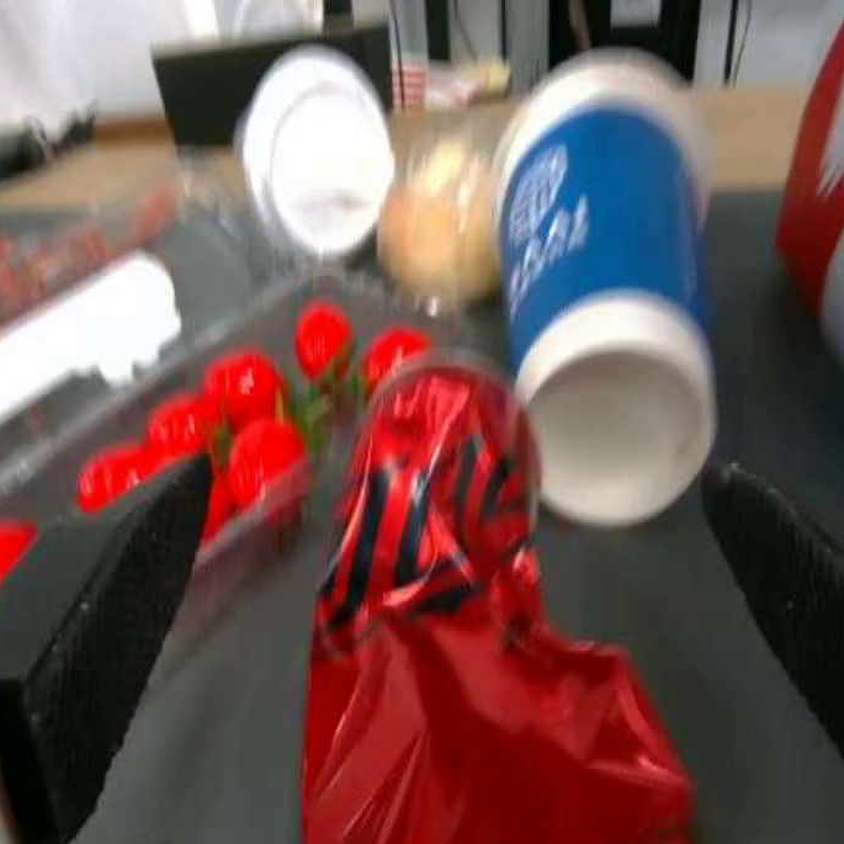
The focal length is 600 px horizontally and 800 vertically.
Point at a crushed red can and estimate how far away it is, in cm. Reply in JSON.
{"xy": [451, 590], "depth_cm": 14.2}
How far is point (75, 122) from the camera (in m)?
0.740
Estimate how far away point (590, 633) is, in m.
0.172
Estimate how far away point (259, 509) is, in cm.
18.6
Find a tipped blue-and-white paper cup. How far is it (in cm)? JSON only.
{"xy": [604, 309], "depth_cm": 16.9}
